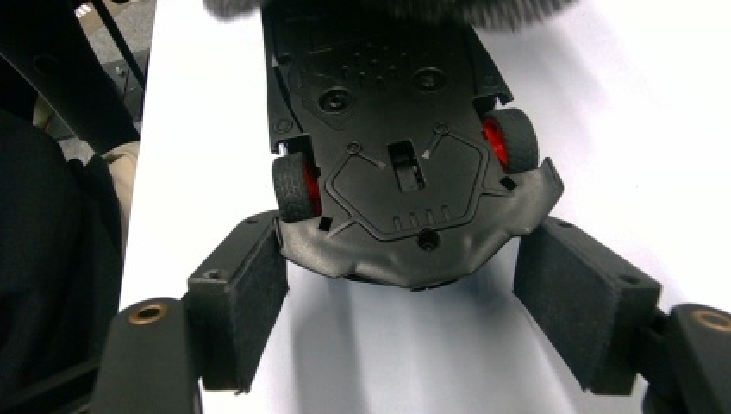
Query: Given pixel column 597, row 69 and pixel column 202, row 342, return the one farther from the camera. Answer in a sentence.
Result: Between pixel column 597, row 69 and pixel column 202, row 342, the greater distance from the camera belongs to pixel column 597, row 69.
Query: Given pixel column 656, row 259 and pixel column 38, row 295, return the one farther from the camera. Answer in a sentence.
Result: Between pixel column 656, row 259 and pixel column 38, row 295, the greater distance from the camera belongs to pixel column 38, row 295.
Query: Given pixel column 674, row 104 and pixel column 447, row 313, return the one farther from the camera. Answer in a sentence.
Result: Between pixel column 674, row 104 and pixel column 447, row 313, the greater distance from the camera belongs to pixel column 674, row 104.
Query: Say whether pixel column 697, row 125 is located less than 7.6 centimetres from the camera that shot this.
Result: No
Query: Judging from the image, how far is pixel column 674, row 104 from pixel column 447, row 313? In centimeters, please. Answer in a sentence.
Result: Pixel column 447, row 313 lies at a distance from pixel column 674, row 104 of about 10.9 centimetres.
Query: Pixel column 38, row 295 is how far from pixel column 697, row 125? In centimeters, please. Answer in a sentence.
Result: The straight-line distance between pixel column 697, row 125 and pixel column 38, row 295 is 27.8 centimetres.
